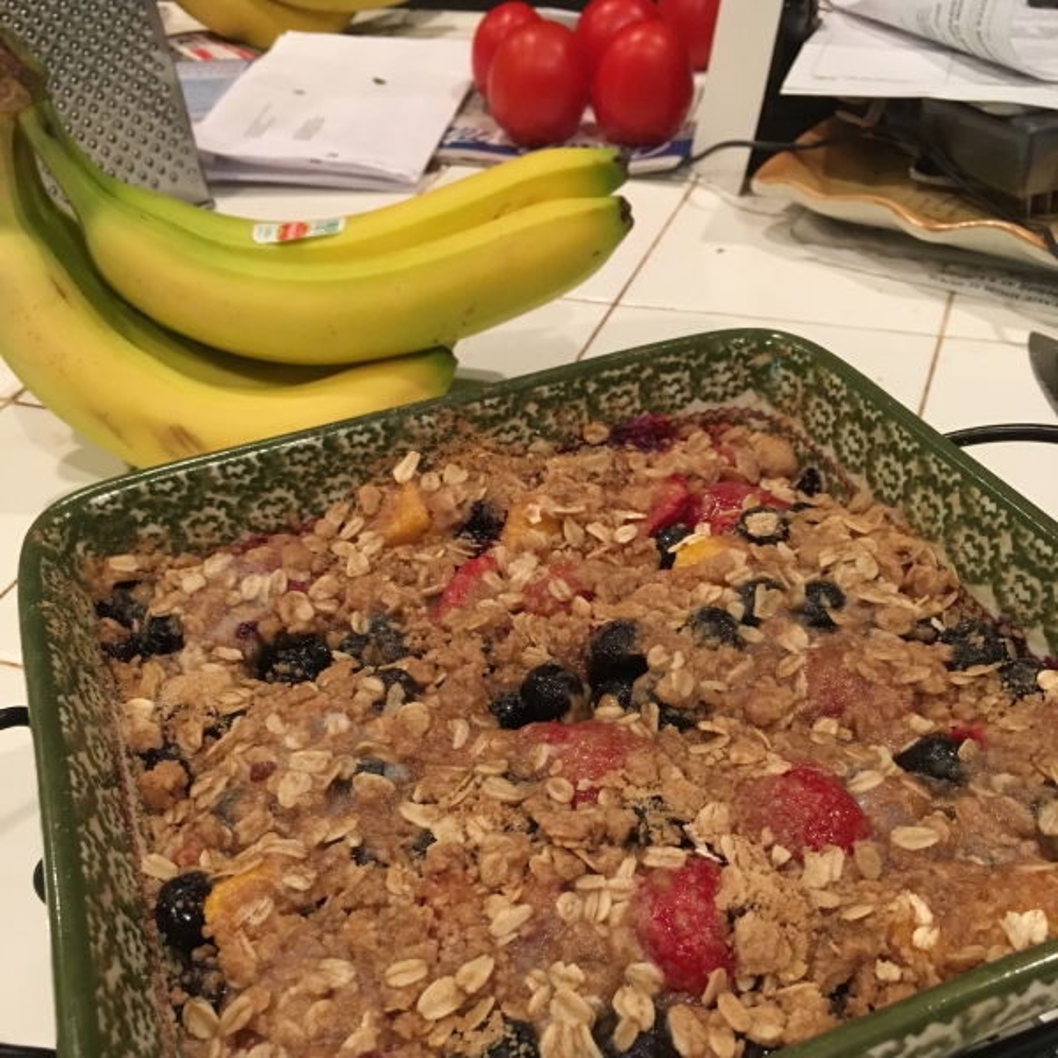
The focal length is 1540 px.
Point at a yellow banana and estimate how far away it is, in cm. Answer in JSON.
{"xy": [346, 288], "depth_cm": 49.3}
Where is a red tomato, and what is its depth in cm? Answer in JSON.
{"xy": [538, 83], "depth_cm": 71.4}
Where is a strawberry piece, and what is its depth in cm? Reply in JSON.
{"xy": [683, 924], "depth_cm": 37.0}
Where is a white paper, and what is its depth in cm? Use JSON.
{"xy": [341, 108], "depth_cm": 75.5}
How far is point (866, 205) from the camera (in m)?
0.628
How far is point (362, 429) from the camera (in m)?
0.452
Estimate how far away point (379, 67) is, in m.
0.789
